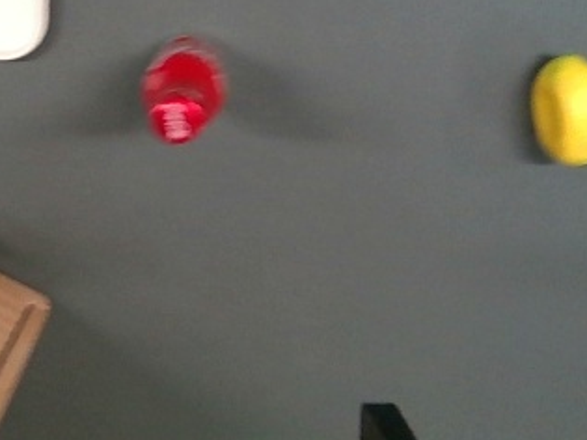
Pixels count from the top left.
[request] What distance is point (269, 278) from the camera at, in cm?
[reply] Approx. 62.4 centimeters.
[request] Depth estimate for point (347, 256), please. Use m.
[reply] Approx. 0.625 meters.
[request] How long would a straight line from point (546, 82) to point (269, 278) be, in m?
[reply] Approx. 0.267 meters.
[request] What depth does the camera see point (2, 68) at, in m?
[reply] Approx. 0.530 meters.
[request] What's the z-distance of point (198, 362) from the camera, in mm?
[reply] Approx. 647 millimeters.
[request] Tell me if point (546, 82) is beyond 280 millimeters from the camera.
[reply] Yes.
